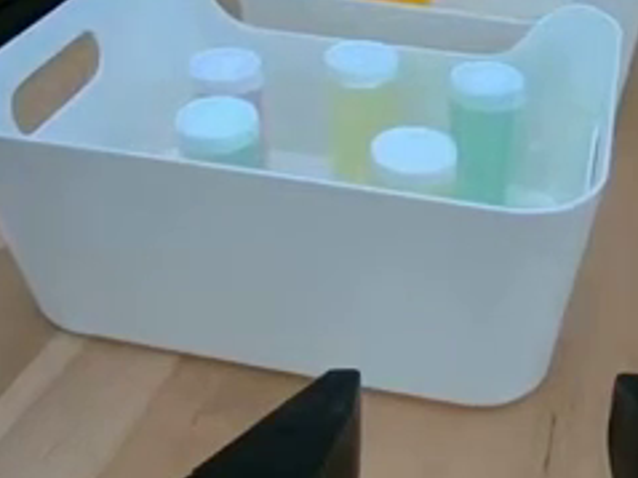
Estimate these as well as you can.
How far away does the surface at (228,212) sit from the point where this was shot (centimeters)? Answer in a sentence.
The surface at (228,212) appears at a camera distance of 23.9 cm.
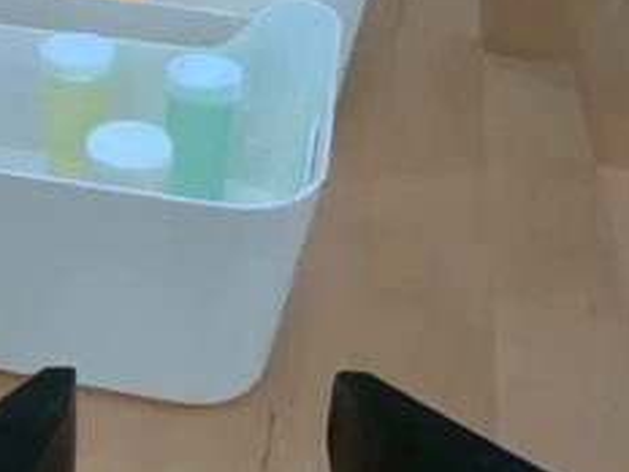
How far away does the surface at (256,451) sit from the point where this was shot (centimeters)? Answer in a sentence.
The surface at (256,451) appears at a camera distance of 25.7 cm.
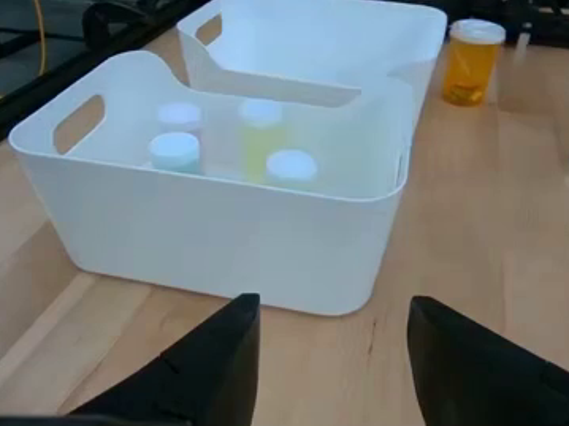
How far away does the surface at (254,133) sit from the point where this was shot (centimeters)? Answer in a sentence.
The surface at (254,133) appears at a camera distance of 32.0 cm.
